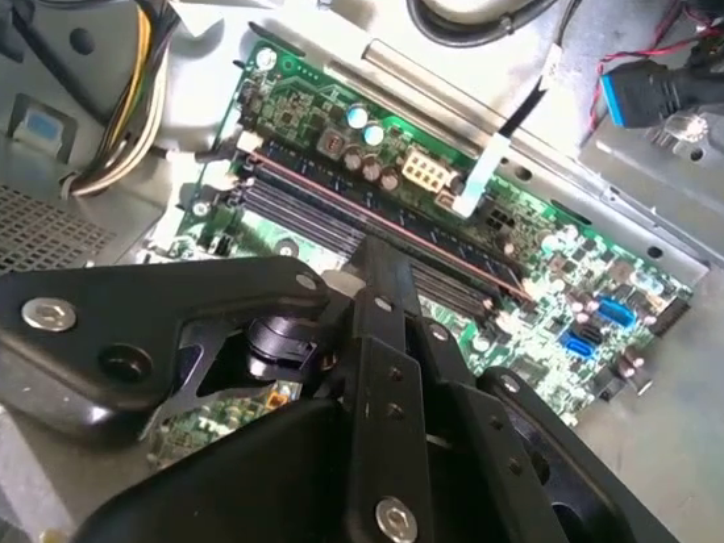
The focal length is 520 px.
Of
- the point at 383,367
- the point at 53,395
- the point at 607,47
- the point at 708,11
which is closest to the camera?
the point at 53,395

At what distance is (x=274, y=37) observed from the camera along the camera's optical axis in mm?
216

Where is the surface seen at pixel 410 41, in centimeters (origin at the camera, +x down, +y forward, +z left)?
(-9.9, 22.5, -2.1)

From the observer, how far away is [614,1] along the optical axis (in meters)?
0.219

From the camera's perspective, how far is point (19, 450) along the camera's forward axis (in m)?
0.063

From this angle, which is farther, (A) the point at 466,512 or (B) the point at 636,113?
(B) the point at 636,113

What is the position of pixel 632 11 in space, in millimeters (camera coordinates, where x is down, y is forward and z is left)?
(-110, 221, -114)

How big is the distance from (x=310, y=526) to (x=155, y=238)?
20.0 centimetres

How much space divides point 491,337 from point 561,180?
86 mm

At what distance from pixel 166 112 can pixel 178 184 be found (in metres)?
0.033

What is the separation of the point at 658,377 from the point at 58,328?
280 mm

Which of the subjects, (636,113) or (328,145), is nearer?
(636,113)

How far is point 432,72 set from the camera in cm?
23.1

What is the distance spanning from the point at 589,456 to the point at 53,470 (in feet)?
0.296

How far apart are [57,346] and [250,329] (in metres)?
0.043

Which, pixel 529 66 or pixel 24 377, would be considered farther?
pixel 529 66

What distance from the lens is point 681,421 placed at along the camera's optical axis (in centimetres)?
24.4

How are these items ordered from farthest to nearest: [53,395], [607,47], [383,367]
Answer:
[607,47], [383,367], [53,395]

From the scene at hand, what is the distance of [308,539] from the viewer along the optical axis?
6.2cm

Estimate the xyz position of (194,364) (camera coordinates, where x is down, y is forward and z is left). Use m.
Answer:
(0.017, 0.091, 0.030)

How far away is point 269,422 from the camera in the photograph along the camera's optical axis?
78mm

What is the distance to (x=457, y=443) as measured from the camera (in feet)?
0.287

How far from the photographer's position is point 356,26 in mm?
212
